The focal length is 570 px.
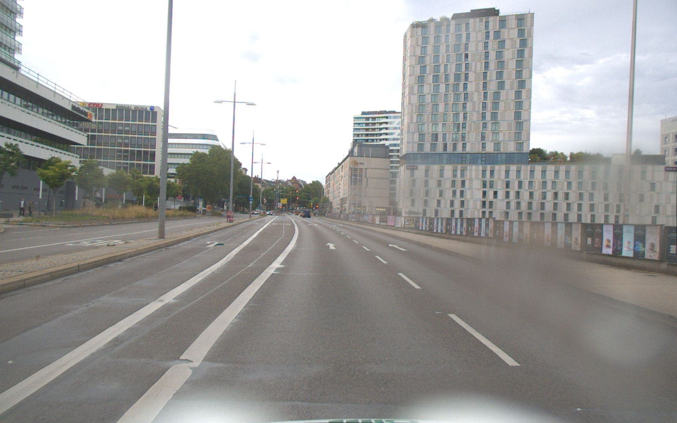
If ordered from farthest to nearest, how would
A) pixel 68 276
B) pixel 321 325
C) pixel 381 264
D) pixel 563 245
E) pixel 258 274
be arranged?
pixel 563 245, pixel 381 264, pixel 258 274, pixel 68 276, pixel 321 325

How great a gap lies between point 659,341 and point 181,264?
13206 millimetres

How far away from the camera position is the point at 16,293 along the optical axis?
1053 centimetres

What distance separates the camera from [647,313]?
9.21 metres

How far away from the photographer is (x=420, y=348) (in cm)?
679

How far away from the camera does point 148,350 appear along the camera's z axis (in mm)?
6461

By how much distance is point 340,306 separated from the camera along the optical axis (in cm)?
964

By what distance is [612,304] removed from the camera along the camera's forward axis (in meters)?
10.3

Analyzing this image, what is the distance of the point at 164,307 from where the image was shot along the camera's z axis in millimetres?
9330

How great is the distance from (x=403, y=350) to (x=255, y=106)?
5700cm

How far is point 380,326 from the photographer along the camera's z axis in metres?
7.99

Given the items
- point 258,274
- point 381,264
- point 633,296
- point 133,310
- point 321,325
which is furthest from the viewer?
point 381,264

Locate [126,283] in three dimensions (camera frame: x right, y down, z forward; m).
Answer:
(-4.76, 1.57, 12.43)

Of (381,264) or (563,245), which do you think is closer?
(381,264)

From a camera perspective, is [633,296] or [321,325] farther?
[633,296]

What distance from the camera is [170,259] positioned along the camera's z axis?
60.7 feet

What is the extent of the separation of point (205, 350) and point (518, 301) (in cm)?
651

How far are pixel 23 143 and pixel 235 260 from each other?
74081 millimetres

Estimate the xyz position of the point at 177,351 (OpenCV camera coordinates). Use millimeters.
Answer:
(-1902, 1561, 6501)

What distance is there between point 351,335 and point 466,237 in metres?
24.1

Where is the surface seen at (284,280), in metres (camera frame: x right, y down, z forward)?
(-1.40, 1.61, 13.40)

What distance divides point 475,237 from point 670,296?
18377mm
